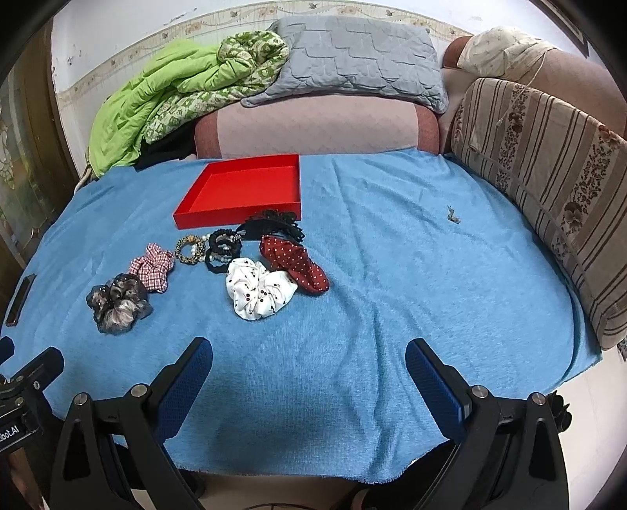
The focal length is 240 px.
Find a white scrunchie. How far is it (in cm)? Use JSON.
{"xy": [259, 292], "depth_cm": 24.9}
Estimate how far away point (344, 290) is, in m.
0.29
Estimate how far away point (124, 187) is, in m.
0.54
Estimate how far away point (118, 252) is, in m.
0.36
